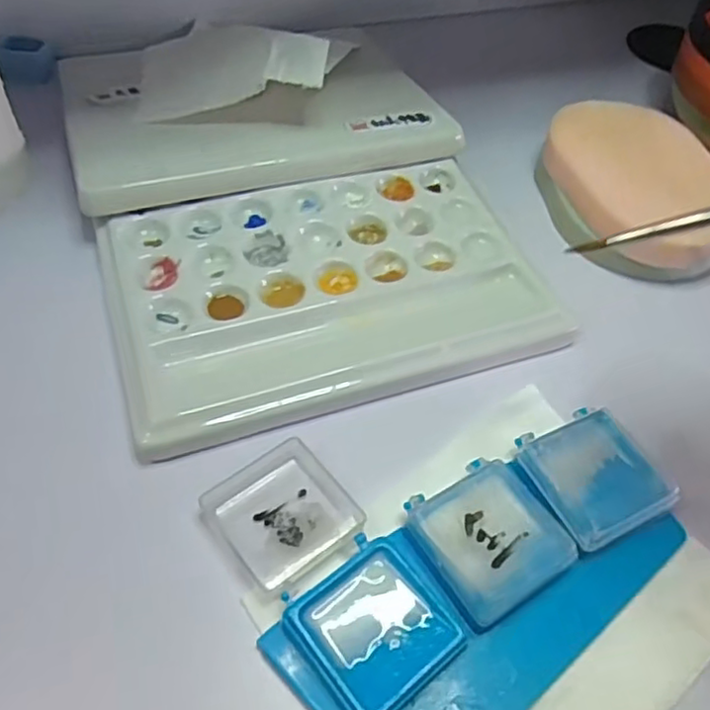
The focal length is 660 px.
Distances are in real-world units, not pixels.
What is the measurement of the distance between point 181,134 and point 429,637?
24.2cm

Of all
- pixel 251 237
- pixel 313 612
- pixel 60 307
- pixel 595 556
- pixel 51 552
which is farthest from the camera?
pixel 60 307

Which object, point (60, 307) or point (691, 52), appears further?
point (60, 307)

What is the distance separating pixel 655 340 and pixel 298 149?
183 millimetres

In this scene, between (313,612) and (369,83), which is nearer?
(313,612)

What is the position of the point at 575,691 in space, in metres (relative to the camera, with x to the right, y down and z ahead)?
(0.066, 0.101, 0.197)

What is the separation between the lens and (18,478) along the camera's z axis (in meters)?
0.339

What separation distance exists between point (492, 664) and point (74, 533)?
0.776 ft

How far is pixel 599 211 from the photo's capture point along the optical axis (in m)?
0.306

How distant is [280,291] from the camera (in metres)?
0.274

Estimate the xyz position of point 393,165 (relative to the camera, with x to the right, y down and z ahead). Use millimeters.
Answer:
(19, -93, 324)

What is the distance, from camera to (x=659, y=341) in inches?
10.79

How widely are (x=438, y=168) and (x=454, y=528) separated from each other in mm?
189

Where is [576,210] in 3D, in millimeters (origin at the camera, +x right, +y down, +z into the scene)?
(106, -70, 317)

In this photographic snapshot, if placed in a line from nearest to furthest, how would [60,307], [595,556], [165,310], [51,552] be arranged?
[595,556], [165,310], [51,552], [60,307]

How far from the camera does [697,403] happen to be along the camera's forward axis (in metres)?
0.265

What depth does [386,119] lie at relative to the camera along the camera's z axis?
0.332m

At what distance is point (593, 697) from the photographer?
0.196m

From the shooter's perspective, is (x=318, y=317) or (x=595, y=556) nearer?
(x=595, y=556)

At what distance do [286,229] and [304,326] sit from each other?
0.050 m

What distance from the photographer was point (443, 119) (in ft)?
1.103

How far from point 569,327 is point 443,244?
6.6 cm

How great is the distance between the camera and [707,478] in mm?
253
